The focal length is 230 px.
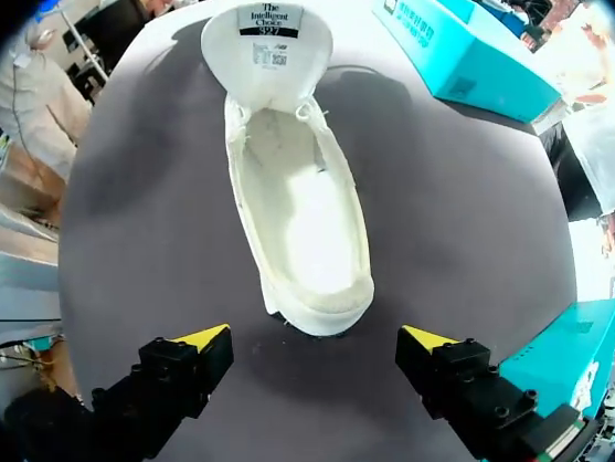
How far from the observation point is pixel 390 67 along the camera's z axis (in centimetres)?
29.9

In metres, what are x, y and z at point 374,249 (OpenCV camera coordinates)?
(0.068, 0.018, 0.228)

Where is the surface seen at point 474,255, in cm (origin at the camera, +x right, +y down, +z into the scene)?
(20.3, 2.7, 23.0)

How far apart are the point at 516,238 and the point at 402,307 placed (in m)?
0.221

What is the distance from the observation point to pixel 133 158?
0.810 feet

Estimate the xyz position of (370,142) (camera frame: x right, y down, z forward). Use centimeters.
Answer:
(7.4, -10.7, 25.8)

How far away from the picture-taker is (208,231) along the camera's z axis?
0.227 meters

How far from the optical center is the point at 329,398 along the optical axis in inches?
7.51

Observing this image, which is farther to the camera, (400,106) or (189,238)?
(400,106)

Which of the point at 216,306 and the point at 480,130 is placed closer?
the point at 216,306

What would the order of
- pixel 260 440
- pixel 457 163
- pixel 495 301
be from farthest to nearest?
pixel 457 163 → pixel 495 301 → pixel 260 440

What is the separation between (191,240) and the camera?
0.735ft

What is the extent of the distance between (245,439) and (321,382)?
0.118 metres

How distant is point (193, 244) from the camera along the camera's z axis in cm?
22.3

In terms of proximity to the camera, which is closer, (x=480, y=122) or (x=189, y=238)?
(x=189, y=238)

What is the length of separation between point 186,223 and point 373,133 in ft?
0.794

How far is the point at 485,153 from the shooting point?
0.268 metres

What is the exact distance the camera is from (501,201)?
0.820 feet

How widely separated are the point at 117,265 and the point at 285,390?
0.799 ft

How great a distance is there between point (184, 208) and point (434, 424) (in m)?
0.397

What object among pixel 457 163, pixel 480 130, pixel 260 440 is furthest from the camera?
pixel 480 130

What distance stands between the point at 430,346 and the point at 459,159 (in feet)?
0.940

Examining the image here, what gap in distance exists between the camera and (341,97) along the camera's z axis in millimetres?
274
